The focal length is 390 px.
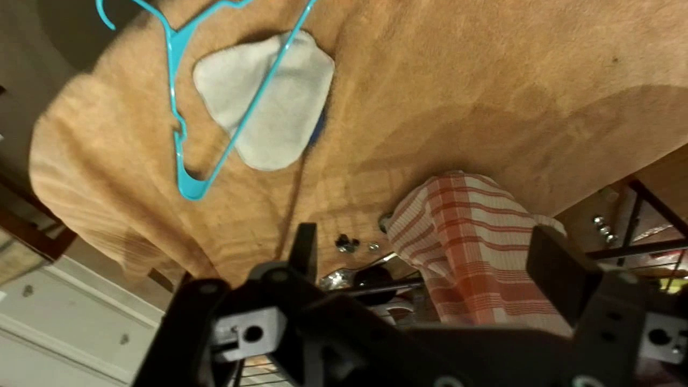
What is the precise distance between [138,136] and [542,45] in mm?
592

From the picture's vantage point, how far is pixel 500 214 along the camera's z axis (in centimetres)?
56.0

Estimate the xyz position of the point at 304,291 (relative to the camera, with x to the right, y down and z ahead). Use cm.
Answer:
(-1.1, 2.6, 10.7)

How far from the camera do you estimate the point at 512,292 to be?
489 millimetres

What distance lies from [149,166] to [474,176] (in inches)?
20.01

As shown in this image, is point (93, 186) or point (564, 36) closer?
point (564, 36)

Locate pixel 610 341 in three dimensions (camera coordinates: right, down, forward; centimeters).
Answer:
(5.6, 3.1, 8.3)

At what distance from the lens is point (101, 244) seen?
0.669 m

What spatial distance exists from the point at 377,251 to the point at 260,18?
43.9 cm

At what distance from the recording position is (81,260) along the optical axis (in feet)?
5.474

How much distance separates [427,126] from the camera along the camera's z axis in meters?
0.595

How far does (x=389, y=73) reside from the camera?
21.55 inches

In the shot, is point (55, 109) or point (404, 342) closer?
point (404, 342)

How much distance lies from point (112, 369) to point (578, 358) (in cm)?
199.7

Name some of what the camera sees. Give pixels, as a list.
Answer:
- hanger (179, 40)

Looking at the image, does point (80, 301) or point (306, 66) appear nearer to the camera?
point (306, 66)

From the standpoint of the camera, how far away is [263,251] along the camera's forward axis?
72.9 centimetres

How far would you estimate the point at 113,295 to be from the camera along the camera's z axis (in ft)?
5.807
